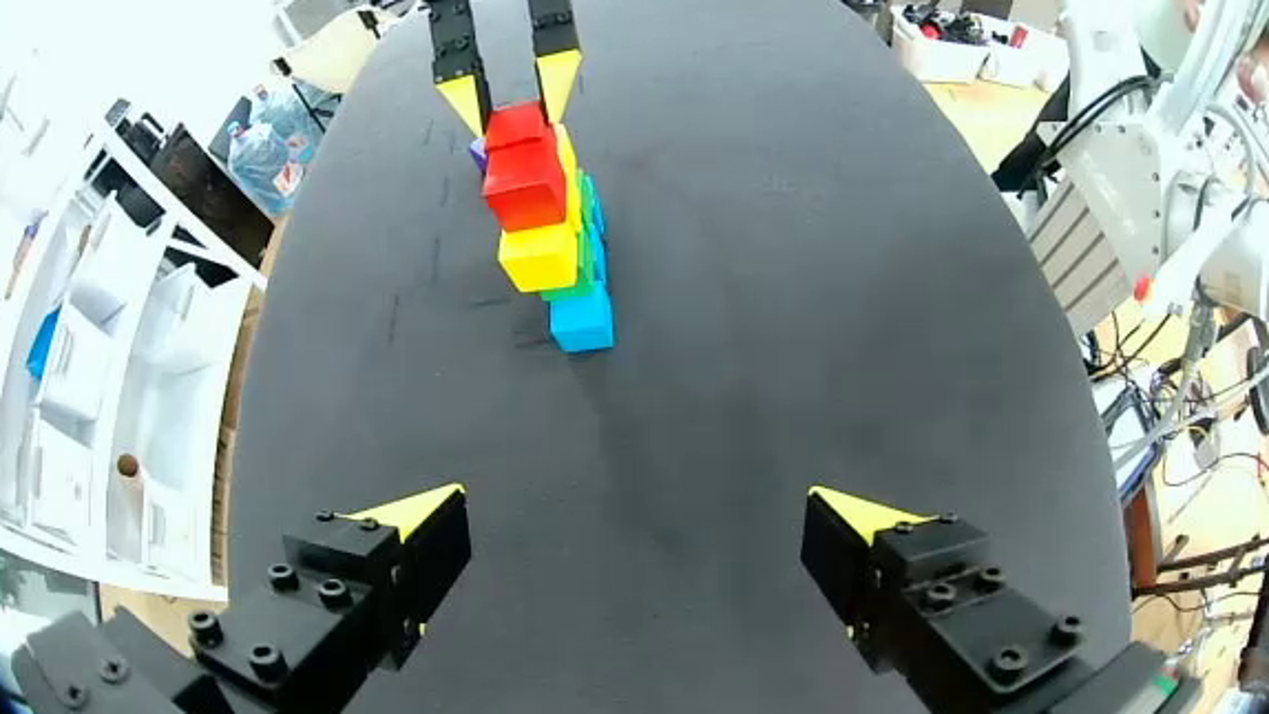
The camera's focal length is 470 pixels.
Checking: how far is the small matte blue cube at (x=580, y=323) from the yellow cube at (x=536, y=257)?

~0.059 meters

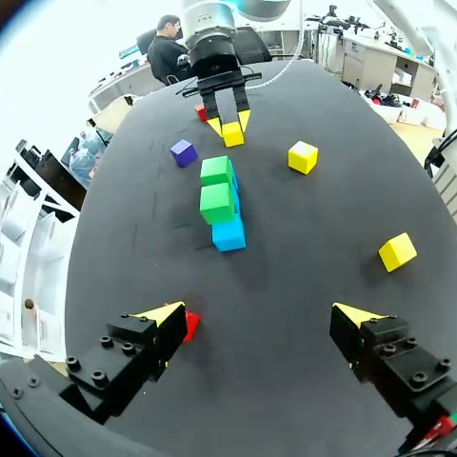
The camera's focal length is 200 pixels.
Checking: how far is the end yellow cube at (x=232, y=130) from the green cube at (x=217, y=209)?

~0.170 meters

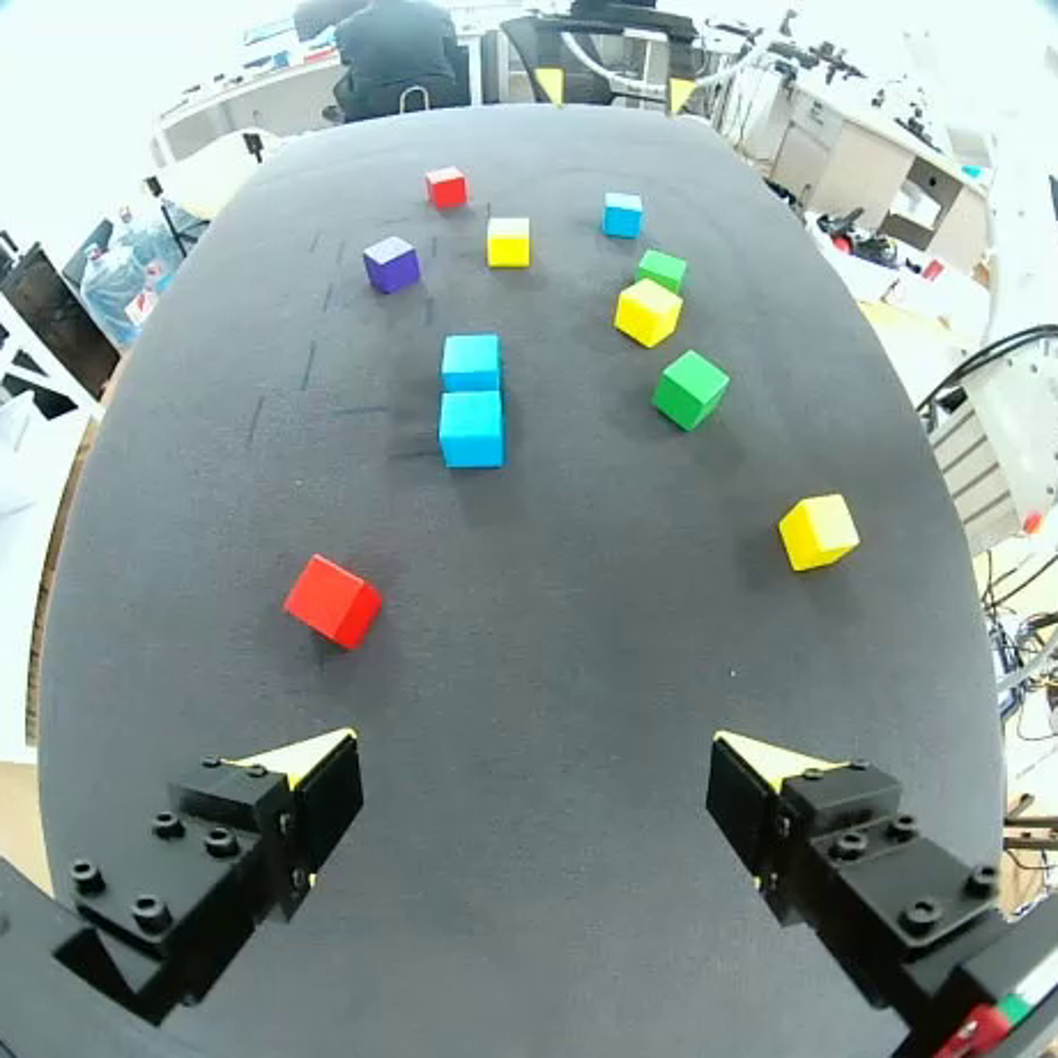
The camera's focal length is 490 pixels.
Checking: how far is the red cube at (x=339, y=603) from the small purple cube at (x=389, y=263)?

~0.246 meters

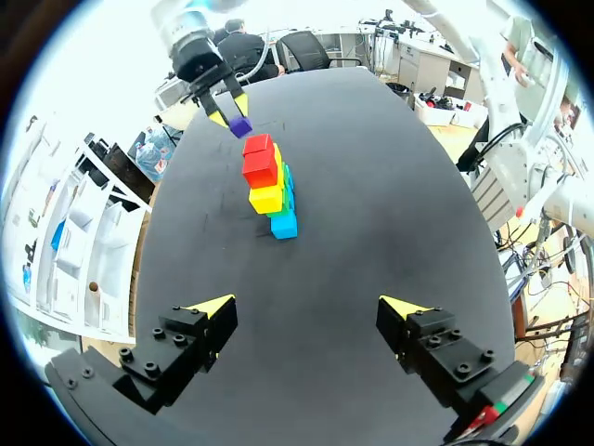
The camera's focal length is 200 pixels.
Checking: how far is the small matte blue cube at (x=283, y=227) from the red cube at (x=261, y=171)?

~0.088 meters

